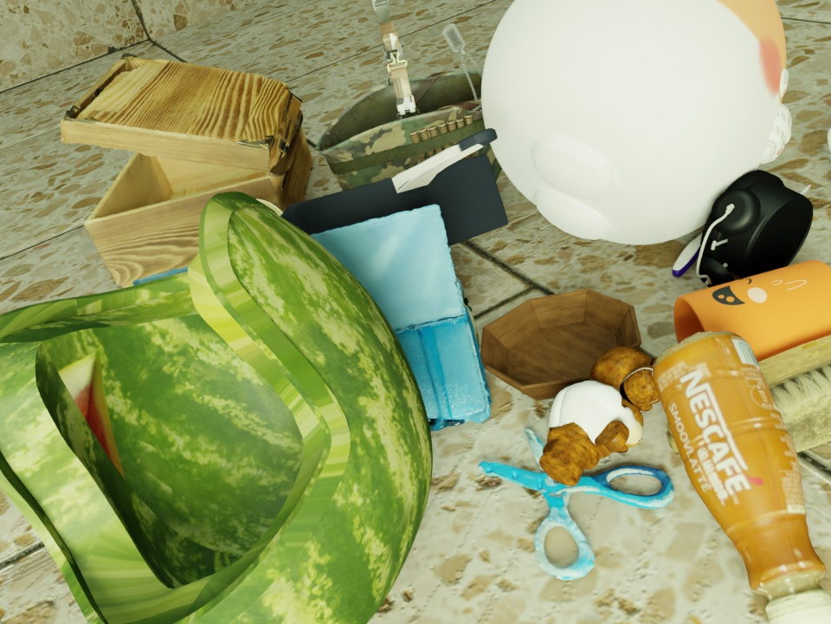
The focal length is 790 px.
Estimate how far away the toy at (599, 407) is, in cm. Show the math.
Edge pixels: (540, 465), (652, 369)
Actual size ≈ 9.8 cm
Size in the image = sqrt((652 - 540)^2 + (465 - 369)^2) = 148 px
Distance = focal length * actual size / size in the image = 790 * 9.8 / 148 = 52.3 cm
